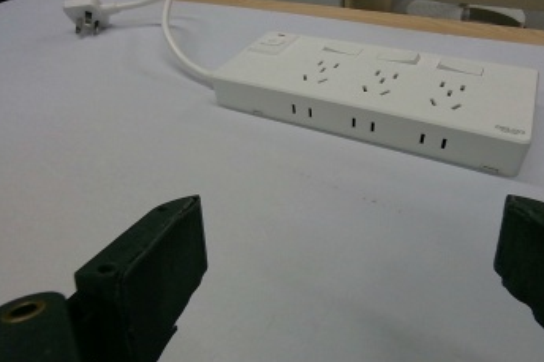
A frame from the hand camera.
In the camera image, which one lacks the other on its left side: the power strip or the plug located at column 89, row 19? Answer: the plug
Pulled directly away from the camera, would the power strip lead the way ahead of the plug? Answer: no
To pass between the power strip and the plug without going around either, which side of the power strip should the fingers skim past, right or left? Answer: left
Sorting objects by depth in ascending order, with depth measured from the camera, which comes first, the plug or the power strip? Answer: the power strip
